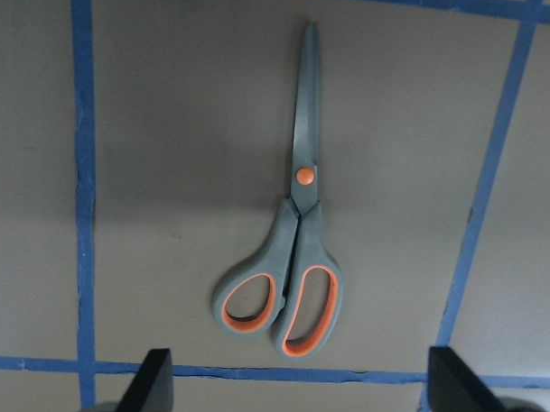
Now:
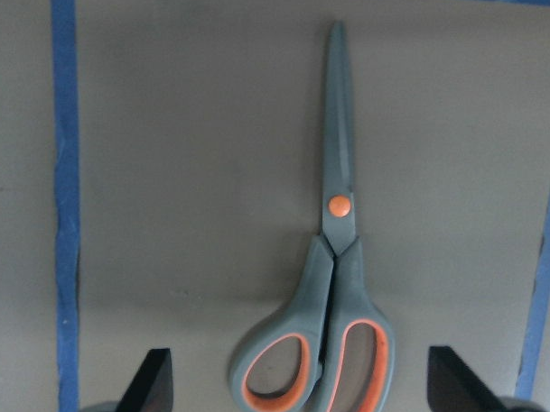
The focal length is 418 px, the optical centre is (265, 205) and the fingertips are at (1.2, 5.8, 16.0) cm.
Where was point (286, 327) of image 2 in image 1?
[258, 268]
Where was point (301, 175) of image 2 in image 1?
[275, 149]
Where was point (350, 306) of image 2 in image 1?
[309, 255]
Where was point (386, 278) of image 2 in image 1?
[341, 234]
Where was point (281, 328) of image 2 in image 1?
[254, 268]
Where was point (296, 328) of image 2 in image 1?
[266, 269]
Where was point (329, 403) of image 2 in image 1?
[289, 328]
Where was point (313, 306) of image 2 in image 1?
[280, 253]
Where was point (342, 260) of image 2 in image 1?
[305, 219]
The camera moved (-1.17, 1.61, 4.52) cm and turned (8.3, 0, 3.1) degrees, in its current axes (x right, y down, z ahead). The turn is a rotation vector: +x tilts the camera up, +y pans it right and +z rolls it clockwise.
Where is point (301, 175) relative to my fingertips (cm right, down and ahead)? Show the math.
In image 1: (275, 149)
Lens distortion: small
With the camera's turn undone = (275, 149) rotated by (-8.3, 0, -3.1) degrees = (274, 209)
Shift in y = 209 - 175 = 34 px
Pixels from centre = 209 - 205 = 4 px
Depth = (focal length * move down - pixels from centre * move ahead) / shift = (418 * 1.61 - 4 * 4.52) / 34 = (672.98 - 18.08) / 34 = 654.9 / 34 = 19.3 cm
Right of the camera = (x - centre x) * depth / focal length = (301 - 265) * 19.3 / 418 = 1.7 cm
Down from the camera = (y - centre y) * depth / focal length = (175 - 205) * 19.3 / 418 = -1.4 cm
Offset = (right, down, depth) - fingertips = (1.7, -1.4, 19.3) - (1.2, 5.8, 16.0) = (0.5, -7.2, 3.3) cm
Between the fingers? no
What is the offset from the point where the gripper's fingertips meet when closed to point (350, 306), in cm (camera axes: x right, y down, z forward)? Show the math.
In image 1: (309, 255)
Lens distortion: small
With the camera's turn undone = (309, 255) rotated by (-8.3, 0, -3.1) degrees = (315, 315)
Shift in x = 315 - 350 = -35 px
Pixels from centre = 315 - 265 = 50 px
Depth = (focal length * move right - pixels from centre * move ahead) / shift = (418 * (-1.17) - 50 * 4.52) / (-35) = (-489.06 - 226) / (-35) = -715.06 / (-35) = 20.4 cm
Right of the camera = (x - centre x) * depth / focal length = (350 - 265) * 20.4 / 418 = 4.1 cm
Down from the camera = (y - centre y) * depth / focal length = (306 - 205) * 20.4 / 418 = 4.9 cm
Offset = (right, down, depth) - fingertips = (4.1, 4.9, 20.4) - (1.2, 5.8, 16.0) = (2.9, -0.9, 4.4) cm
Between the fingers? no
